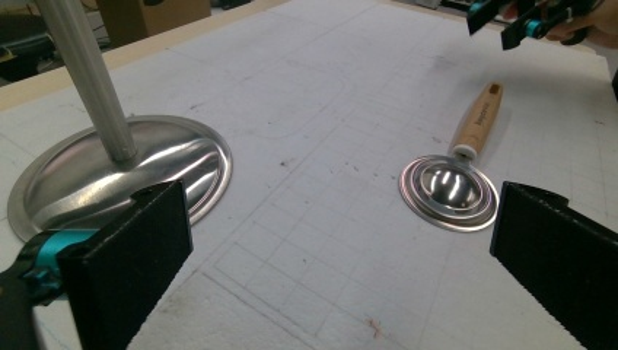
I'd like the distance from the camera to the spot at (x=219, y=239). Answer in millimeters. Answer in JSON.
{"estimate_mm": 202}
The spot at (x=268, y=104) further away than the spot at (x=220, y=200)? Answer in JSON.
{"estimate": true}
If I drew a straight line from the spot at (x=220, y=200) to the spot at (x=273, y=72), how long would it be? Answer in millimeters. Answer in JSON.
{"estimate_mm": 202}
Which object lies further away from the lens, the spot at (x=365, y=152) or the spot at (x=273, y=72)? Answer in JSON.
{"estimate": "spot at (x=273, y=72)"}
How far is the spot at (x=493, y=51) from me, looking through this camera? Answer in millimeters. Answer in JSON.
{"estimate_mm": 474}
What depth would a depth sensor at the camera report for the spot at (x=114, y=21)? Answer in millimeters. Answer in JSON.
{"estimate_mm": 1499}
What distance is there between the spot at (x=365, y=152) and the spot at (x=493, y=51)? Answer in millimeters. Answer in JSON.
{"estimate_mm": 346}
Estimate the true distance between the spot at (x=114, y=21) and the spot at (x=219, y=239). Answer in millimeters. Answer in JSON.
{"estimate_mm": 1746}
